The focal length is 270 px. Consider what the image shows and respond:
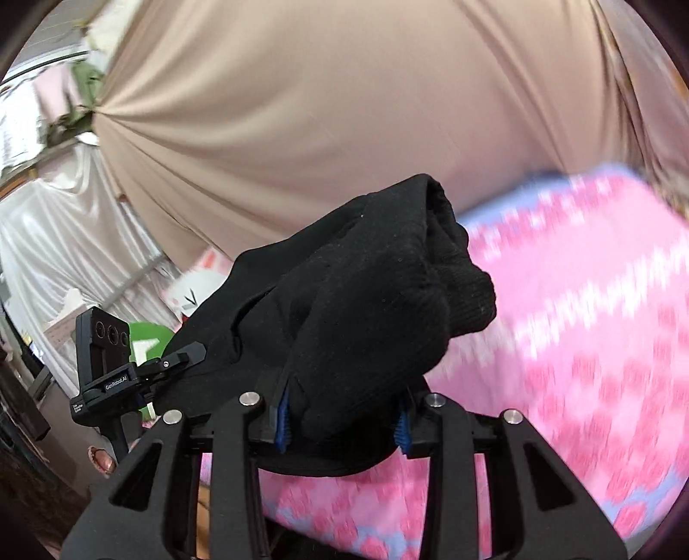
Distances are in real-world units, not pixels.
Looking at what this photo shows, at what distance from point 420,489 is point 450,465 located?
0.23 meters

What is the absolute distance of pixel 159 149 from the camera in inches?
24.42

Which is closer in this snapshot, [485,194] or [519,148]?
[519,148]

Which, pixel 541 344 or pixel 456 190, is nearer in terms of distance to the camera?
pixel 541 344

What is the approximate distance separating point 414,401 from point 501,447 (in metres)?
0.03

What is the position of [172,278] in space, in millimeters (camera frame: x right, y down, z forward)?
(-724, -12, 964)

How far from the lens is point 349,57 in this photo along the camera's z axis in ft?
1.24

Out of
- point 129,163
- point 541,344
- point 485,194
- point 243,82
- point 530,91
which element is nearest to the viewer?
point 541,344

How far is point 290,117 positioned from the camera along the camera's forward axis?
48.6 cm

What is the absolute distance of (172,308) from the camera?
880 mm

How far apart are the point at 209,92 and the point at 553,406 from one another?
82.8 centimetres

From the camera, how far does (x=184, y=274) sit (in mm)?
920

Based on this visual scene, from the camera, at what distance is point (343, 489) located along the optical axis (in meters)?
0.24

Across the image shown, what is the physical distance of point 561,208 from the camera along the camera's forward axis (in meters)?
0.39

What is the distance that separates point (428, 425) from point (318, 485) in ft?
0.97

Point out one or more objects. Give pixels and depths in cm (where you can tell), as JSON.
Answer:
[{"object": "beige curtain", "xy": [345, 108], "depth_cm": 45.5}, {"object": "pants", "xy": [366, 302]}, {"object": "pink cover", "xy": [581, 323]}]

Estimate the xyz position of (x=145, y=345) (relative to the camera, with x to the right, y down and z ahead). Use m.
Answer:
(-0.685, 0.227, 0.716)

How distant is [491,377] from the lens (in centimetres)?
26.8
